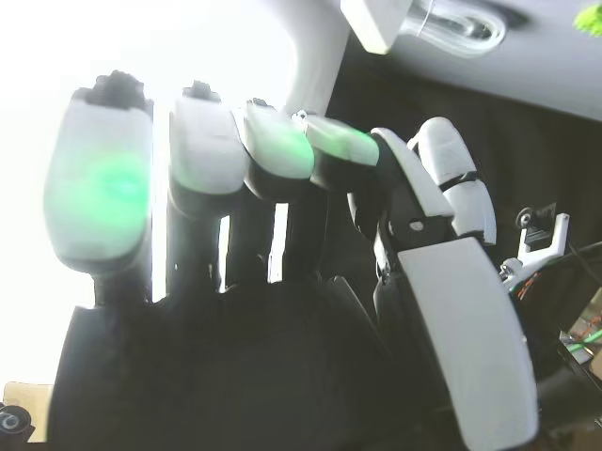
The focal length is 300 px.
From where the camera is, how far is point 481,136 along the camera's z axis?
2.298 ft

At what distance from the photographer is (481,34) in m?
0.38

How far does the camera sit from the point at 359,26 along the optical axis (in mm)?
276

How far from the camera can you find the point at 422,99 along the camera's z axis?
723 mm

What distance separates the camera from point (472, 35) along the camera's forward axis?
0.38 m
